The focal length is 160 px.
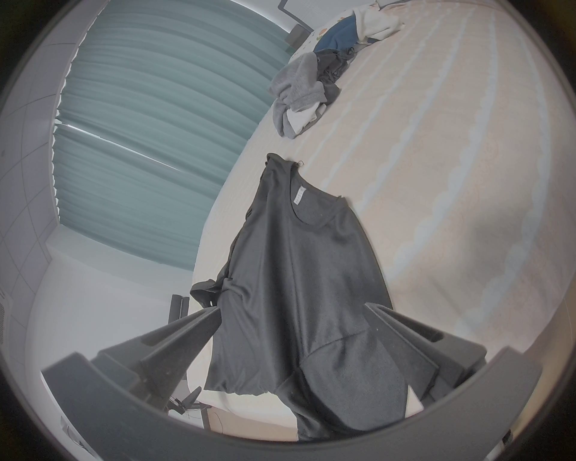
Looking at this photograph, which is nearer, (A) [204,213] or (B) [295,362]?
(B) [295,362]

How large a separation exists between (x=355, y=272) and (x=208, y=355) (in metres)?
0.54

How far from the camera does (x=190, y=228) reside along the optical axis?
183.3cm

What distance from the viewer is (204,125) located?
1.16m

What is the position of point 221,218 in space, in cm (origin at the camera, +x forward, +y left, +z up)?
(78.1, 34.6, 6.6)

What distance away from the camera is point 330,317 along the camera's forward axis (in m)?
0.15

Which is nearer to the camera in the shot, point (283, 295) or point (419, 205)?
point (419, 205)

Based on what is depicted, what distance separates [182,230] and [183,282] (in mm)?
932

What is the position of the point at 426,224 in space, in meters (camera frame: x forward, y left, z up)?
(0.105, -0.119, 0.005)

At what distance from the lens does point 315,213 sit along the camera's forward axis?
0.728 ft

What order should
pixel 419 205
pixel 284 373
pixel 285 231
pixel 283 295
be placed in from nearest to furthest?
1. pixel 419 205
2. pixel 284 373
3. pixel 283 295
4. pixel 285 231

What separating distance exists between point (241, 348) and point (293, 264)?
20.4 cm

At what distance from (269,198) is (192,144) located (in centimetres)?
148.2

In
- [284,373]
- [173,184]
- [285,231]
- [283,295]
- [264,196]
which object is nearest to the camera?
[284,373]

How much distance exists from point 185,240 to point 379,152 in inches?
92.51

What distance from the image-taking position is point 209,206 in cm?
172.6

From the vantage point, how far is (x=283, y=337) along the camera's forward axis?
0.575 feet

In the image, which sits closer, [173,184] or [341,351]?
[341,351]

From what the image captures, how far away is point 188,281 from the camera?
2207 mm

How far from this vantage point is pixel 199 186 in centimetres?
153.7

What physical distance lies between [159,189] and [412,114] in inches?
80.60

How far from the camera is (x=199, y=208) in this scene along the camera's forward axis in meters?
1.70

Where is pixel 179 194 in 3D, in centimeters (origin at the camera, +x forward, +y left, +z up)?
(151.6, 121.6, 40.3)
